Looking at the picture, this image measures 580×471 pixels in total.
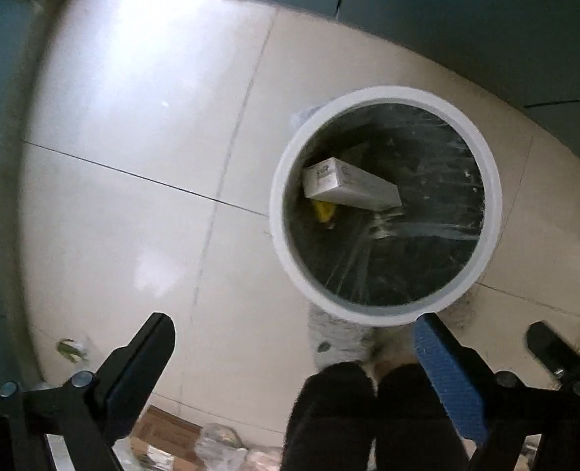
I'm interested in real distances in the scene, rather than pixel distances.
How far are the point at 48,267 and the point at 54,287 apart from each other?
0.06 m

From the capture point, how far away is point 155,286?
1.927ft

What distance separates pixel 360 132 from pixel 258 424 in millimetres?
708

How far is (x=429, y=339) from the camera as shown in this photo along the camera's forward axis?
0.10 meters

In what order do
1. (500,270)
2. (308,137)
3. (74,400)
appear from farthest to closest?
(500,270), (308,137), (74,400)

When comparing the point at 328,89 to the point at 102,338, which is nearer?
the point at 328,89

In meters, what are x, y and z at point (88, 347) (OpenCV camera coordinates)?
(-0.563, 0.320, 0.667)

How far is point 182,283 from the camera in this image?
22.81 inches

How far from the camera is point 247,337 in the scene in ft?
1.95

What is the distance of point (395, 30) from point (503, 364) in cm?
78.5

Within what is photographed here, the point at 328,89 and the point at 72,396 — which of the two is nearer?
the point at 72,396

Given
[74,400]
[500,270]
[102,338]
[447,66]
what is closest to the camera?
[74,400]

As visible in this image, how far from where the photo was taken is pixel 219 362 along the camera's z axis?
2.024 feet

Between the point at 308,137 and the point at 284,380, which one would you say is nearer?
the point at 308,137

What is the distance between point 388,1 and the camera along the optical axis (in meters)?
0.26

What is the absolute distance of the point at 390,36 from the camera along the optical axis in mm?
366

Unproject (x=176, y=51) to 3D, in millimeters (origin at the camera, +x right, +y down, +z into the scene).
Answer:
(-214, -342, 457)

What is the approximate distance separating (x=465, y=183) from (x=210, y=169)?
413 millimetres

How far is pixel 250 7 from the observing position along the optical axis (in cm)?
42.3

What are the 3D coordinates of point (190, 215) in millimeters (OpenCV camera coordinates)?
(-186, -36, 543)

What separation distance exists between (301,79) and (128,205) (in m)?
0.41

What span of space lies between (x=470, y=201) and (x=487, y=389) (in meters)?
0.27

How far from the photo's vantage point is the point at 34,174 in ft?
1.78
